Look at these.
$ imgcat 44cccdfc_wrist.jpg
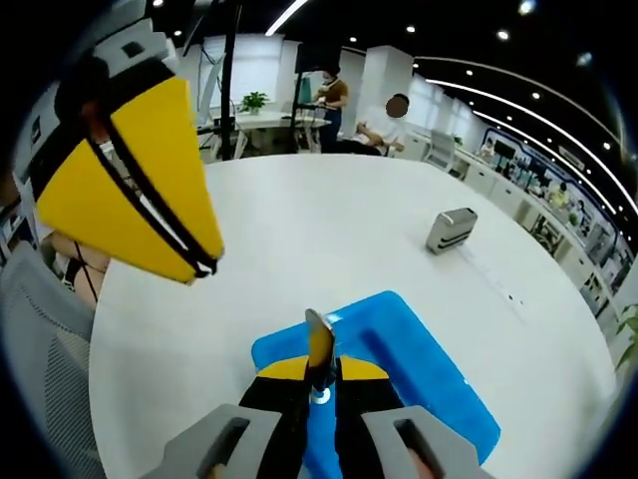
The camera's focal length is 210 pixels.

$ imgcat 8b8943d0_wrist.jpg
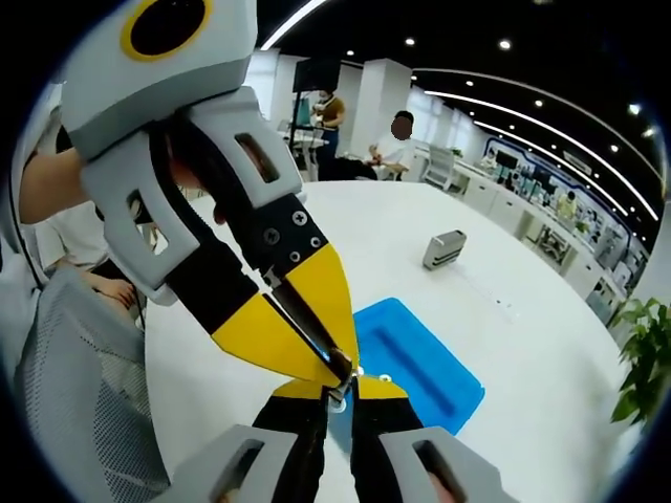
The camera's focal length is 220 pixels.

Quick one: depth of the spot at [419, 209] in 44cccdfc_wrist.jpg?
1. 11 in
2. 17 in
2
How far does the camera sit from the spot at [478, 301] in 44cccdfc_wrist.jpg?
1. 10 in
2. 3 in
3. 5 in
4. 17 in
1
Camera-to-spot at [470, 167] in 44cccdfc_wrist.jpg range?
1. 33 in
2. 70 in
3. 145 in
2
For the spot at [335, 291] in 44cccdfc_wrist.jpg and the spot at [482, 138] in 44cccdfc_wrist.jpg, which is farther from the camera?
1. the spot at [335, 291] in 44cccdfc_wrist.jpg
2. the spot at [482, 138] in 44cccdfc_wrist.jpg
2
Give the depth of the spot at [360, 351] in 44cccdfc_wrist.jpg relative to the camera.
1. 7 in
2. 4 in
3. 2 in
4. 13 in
1
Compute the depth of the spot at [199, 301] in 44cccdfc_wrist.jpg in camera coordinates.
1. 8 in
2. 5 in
1
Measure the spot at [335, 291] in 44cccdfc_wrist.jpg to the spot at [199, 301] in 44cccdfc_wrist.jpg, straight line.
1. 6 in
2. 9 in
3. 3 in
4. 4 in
1
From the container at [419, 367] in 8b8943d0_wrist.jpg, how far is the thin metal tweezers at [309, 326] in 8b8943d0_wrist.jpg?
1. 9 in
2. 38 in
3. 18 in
1
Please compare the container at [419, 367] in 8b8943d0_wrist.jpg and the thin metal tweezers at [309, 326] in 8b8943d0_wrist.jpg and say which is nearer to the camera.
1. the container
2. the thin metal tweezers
2
